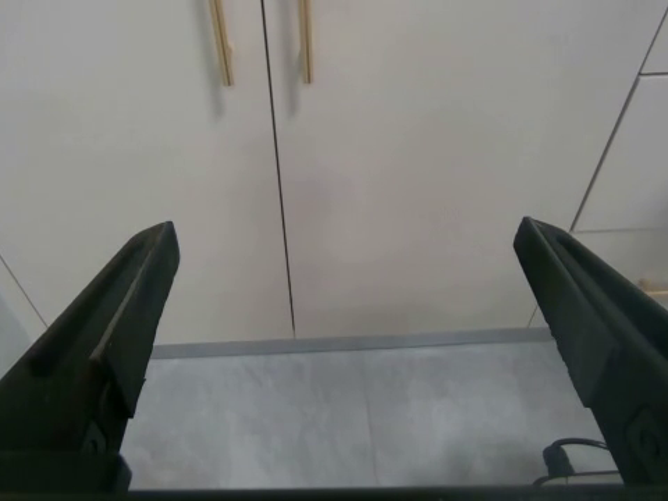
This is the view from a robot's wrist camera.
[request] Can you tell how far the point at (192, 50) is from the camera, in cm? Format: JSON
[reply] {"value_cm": 47.6}
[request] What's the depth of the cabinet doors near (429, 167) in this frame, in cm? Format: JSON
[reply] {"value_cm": 58.7}
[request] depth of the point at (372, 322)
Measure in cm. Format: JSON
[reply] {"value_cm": 79.0}
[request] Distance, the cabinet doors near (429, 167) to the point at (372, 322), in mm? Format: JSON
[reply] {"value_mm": 312}
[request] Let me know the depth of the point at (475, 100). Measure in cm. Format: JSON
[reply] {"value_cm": 53.2}
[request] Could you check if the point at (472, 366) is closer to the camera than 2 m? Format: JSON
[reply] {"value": true}
